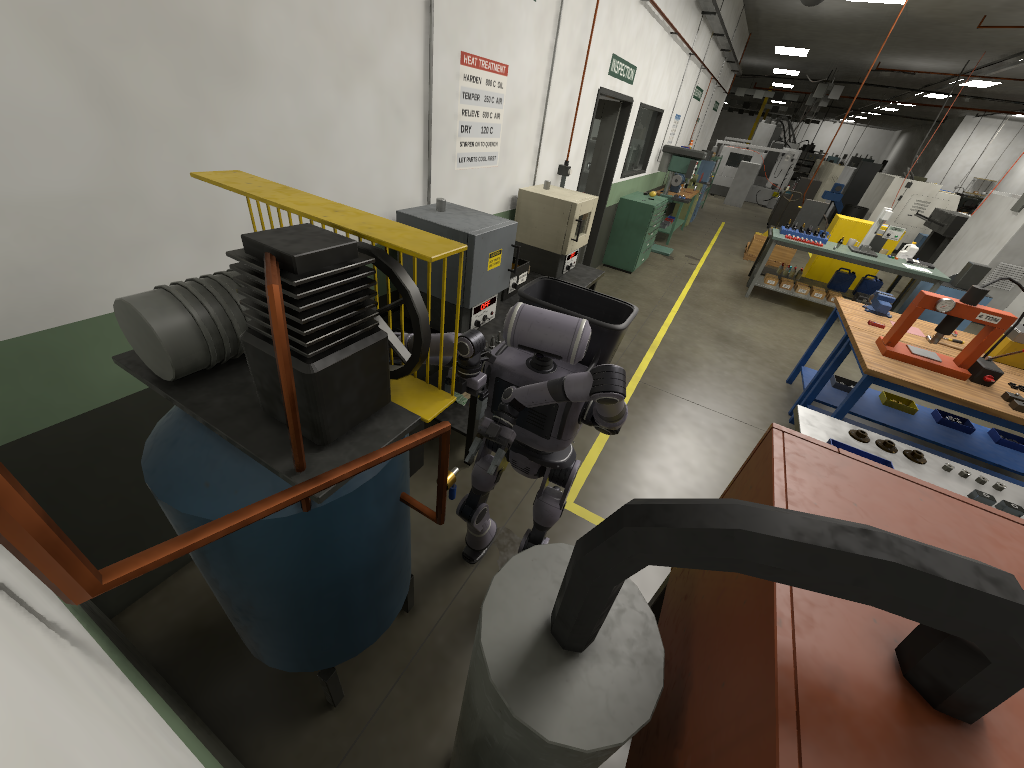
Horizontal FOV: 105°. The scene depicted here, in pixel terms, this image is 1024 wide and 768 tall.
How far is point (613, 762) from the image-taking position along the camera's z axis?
1452mm

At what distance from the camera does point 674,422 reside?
10.419ft

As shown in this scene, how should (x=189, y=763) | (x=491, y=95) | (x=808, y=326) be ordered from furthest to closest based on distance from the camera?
(x=808, y=326) > (x=491, y=95) > (x=189, y=763)

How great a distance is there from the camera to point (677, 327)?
15.404 ft

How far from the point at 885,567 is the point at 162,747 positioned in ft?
2.23

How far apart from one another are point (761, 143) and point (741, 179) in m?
2.39

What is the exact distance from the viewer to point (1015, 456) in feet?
10.08

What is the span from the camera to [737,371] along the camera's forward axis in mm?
4019

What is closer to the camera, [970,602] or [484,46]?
[970,602]

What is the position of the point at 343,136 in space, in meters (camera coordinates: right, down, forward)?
(-0.707, -1.039, 1.652)

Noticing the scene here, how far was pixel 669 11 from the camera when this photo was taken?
448.1cm

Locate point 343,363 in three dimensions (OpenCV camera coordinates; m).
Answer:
(-0.317, -0.039, 0.741)

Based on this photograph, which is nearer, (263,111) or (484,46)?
(263,111)

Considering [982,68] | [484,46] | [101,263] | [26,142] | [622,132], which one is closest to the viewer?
[26,142]

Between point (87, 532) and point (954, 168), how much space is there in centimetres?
2958.9

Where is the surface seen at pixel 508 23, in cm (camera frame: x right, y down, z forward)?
(-2.0, -206.7, 225.5)

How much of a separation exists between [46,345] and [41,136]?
54.8cm

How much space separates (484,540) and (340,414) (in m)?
1.34

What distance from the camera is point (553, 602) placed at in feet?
2.31

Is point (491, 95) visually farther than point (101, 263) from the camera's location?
Yes

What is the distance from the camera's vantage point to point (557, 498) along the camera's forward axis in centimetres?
155.0

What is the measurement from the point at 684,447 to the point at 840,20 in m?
10.95

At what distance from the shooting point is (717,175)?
48.014 ft
